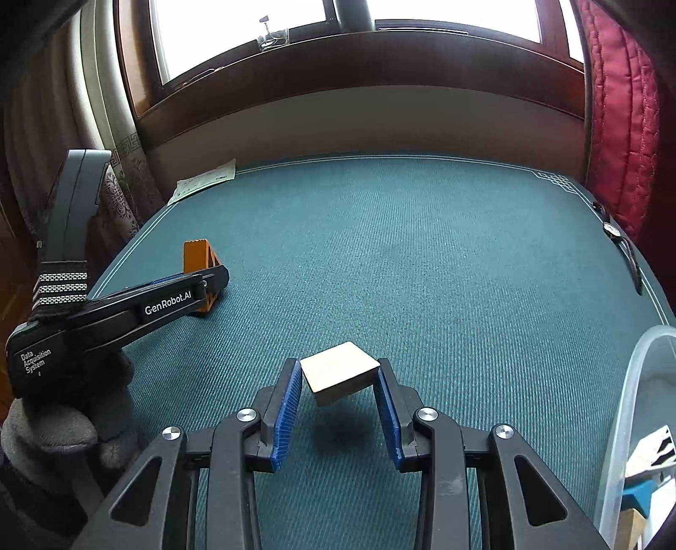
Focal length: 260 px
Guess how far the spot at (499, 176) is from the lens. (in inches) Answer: 11.6 inches.
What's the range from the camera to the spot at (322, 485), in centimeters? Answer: 10.6 centimeters.
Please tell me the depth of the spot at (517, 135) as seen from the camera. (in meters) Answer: 0.328 meters.
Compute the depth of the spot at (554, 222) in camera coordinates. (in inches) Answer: 8.4 inches.
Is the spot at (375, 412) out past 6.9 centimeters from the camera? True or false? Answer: True.
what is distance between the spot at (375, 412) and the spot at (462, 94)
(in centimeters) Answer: 49.6 centimeters.
